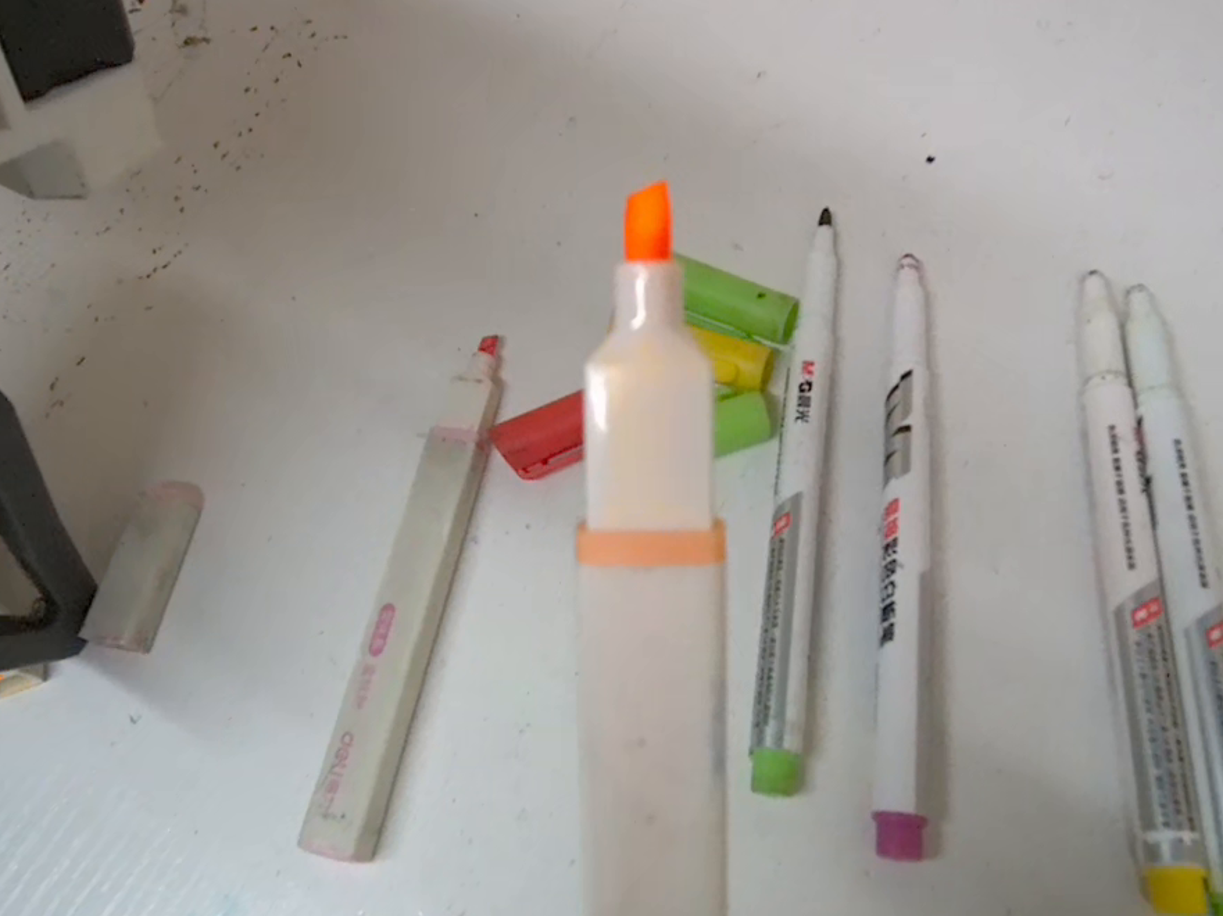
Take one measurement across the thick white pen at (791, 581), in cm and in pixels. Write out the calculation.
Real span ≈ 13.2 cm
Edge pixels: (775, 794), (819, 218)
Span in pixels = √((819 − 775)² + (794 − 218)²) = 578 px
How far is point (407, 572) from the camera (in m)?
0.215
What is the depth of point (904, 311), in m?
0.221
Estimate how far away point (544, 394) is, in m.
0.235
